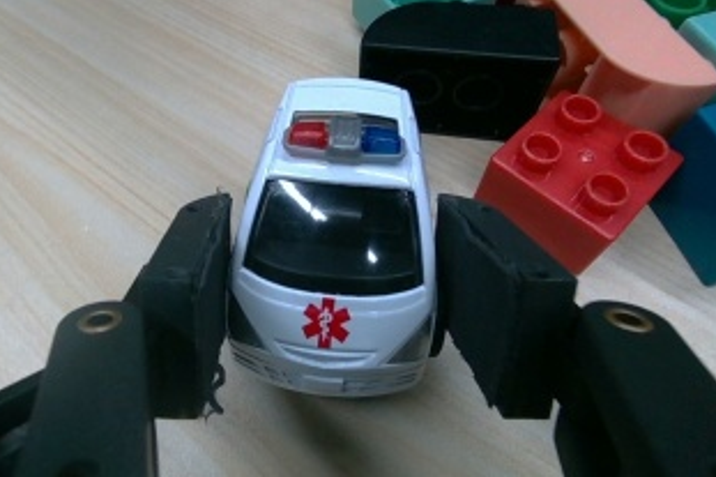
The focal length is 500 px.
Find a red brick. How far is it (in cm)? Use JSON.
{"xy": [579, 171], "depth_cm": 11.5}
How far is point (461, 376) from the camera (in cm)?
11.3
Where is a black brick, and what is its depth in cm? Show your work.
Location: (461, 54)
Opposite edges: (359, 65), (552, 75)
Size in pixels = √((552 − 359)² + (75 − 65)²) = 193 px
True size ≈ 4.7 cm
Depth = focal length × true size ÷ size in pixels = 500 × 4.7 ÷ 193 = 12.2 cm
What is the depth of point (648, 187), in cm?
11.1
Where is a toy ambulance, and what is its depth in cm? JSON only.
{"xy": [334, 240], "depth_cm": 8.2}
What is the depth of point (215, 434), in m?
0.11
